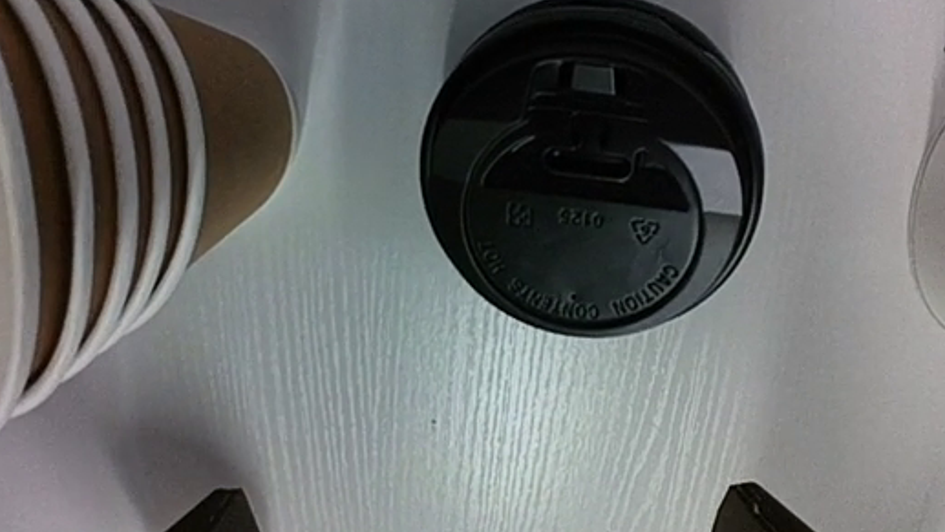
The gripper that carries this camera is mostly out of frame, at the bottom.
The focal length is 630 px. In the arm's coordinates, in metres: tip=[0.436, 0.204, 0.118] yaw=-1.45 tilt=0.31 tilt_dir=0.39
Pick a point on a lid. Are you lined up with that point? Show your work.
Lid: pixel (594, 147)
Going straight down, the gripper lands at: (514, 305)
Offset right in the image ≈ 0.021 m
Offset up in the image ≈ 0.057 m
Image right, in the arm's axes = (cos(yaw), sin(yaw)) = (cos(-1.45), sin(-1.45)) = (0.121, -0.993)
Image up, in the arm's axes = (-sin(yaw), cos(yaw)) = (0.993, 0.121)
Move = offset right × image right + offset up × image up = 0.021 × (0.121, -0.993) + 0.057 × (0.993, 0.121) = (0.059, -0.014) m
Goal = tip + move = (0.436, 0.204) + (0.059, -0.014) = (0.495, 0.190) m
Length of the move = √(0.059² + (-0.014)²) = 0.061 m
Lined up (within 0.02 m)? 0.061 ≥ 0.02, so no
